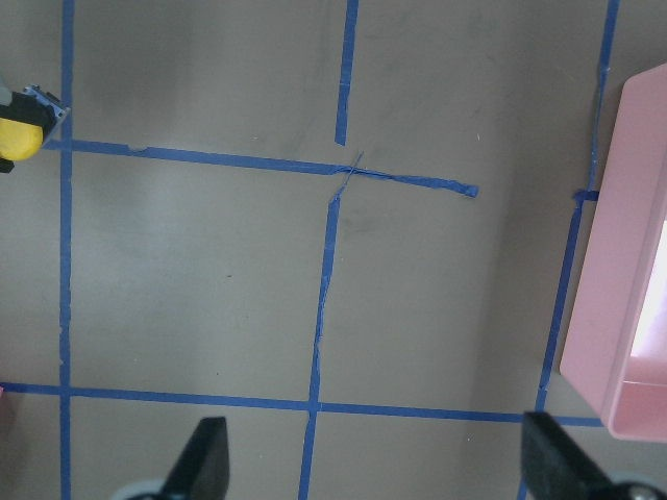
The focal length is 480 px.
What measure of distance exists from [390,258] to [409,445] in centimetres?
20.1

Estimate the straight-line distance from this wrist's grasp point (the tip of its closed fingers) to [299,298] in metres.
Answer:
0.313

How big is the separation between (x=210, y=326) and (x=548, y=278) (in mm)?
337

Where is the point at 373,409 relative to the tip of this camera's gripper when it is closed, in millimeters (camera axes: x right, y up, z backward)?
(28, -105, -336)

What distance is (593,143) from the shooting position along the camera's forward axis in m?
0.455

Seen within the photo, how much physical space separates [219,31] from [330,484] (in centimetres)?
45.7

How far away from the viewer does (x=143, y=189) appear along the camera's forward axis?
0.442 metres

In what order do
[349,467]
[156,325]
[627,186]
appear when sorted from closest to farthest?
1. [627,186]
2. [156,325]
3. [349,467]

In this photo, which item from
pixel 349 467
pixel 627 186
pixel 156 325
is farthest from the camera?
pixel 349 467

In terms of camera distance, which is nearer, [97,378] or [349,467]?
[97,378]

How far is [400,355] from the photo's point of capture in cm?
48.7

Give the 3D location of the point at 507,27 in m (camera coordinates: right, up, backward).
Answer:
(0.154, 0.201, -0.432)

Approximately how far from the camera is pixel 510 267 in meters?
0.475

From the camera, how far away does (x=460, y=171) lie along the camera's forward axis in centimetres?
45.4

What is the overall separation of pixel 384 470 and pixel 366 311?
176 millimetres

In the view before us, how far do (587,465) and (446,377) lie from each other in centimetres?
39.2

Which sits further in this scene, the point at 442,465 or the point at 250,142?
the point at 442,465

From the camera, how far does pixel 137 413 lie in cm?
48.4

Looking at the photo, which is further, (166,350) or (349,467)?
(349,467)

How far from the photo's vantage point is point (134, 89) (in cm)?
42.5

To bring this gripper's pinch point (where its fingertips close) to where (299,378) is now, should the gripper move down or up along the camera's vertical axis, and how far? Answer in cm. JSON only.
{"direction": "down", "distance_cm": 7.0}

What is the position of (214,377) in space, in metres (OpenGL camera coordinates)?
(-0.120, -0.125, -0.481)

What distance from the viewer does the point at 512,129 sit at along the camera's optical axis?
450 mm

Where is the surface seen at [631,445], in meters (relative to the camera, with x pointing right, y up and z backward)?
(0.321, -0.210, -0.521)

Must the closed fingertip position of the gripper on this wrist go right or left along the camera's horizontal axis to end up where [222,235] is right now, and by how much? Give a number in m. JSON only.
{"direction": "left", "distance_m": 0.117}

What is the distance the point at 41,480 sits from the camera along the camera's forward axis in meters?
0.493

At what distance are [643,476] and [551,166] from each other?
0.363m
